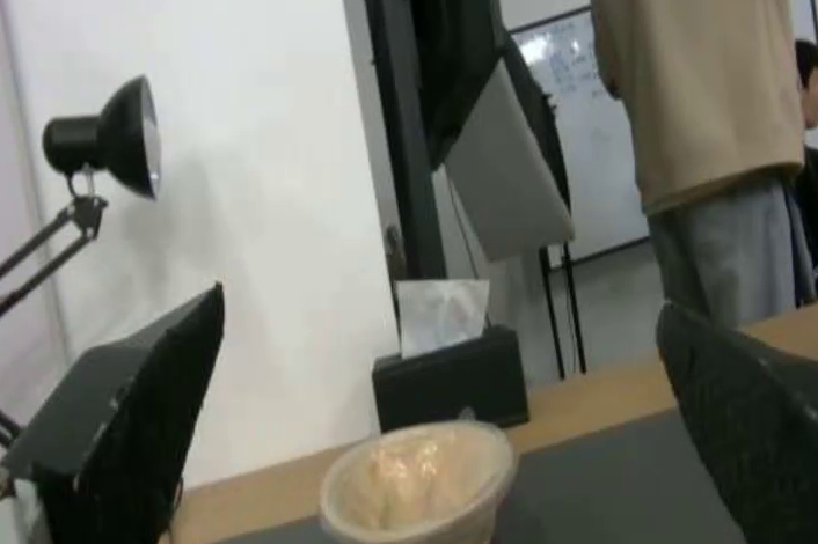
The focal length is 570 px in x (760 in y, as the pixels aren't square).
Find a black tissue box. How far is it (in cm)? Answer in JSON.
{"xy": [475, 375], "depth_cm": 73.8}
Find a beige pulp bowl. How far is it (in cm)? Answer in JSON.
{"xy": [409, 500], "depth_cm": 49.5}
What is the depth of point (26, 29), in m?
0.940
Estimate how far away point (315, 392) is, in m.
0.972
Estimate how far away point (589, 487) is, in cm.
53.0
